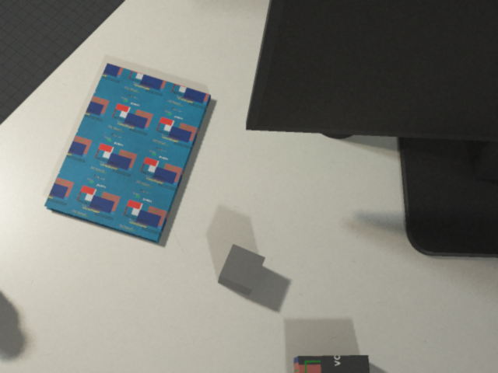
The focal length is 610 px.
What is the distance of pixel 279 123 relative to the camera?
0.546m

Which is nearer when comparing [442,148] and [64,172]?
[64,172]

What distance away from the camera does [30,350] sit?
1.979 ft

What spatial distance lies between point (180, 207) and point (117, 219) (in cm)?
7.0

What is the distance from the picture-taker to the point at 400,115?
0.530m

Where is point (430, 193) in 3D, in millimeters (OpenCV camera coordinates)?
(205, 7, 690)

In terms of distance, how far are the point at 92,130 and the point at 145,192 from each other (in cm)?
9.4

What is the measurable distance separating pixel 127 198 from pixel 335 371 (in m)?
0.279

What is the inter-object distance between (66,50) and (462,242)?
1.130 metres

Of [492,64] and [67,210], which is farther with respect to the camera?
[67,210]

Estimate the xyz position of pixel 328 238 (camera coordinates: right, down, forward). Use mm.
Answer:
(88, 57, 671)

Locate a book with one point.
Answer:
(129, 153)

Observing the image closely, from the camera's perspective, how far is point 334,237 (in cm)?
67.2

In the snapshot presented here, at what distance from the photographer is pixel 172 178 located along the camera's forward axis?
2.189ft

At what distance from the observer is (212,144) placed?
2.287ft

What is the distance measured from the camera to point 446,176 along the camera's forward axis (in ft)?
2.293

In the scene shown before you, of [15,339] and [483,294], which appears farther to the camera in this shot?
[483,294]

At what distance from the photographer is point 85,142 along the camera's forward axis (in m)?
0.672
